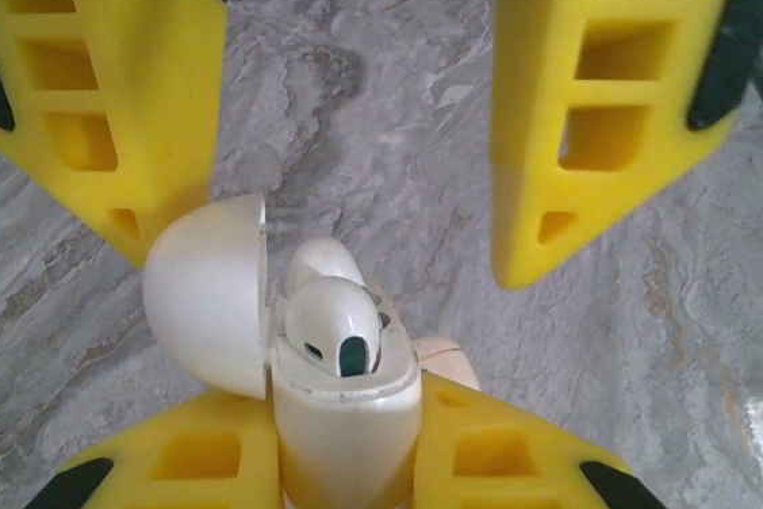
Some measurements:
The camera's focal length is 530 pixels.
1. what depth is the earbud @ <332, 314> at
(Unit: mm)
I'd say 67 millimeters.
